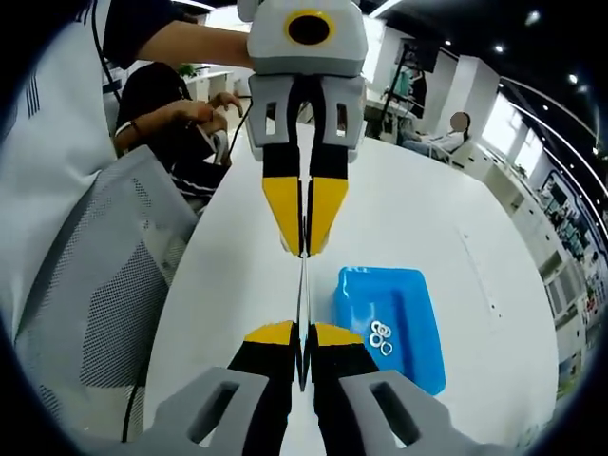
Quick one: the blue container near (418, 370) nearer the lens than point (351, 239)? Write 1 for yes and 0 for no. 1
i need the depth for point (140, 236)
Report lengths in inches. 8.5 inches
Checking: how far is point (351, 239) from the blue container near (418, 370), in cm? 23.1 centimetres
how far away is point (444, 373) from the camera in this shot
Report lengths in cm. 14.3 centimetres
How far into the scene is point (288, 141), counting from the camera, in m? 0.112 metres
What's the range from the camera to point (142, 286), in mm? 211 millimetres
